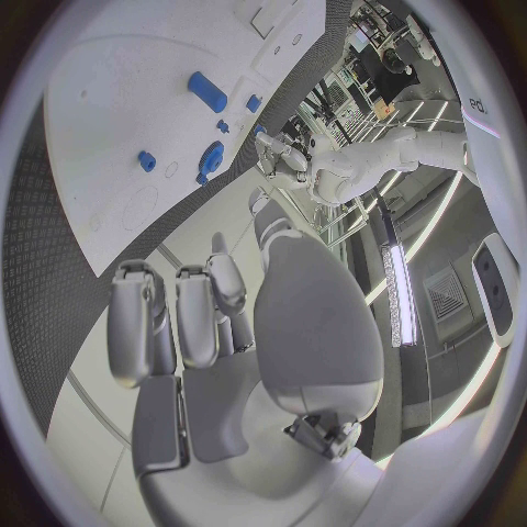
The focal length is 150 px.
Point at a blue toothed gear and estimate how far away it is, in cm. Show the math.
Pixel: (213, 156)
Edge pixels: (197, 180), (221, 144)
Size in the image = √((221 - 197)² + (180 - 144)²) = 43 px
Actual size ≈ 7.7 cm
Depth = focal length × actual size / size in the image = 150 × 7.7 / 43 = 26.9 cm
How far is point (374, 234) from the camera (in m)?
2.176
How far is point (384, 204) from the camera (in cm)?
54.9
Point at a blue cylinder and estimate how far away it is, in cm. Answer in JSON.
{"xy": [214, 103], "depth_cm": 9.6}
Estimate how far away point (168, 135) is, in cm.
12.5
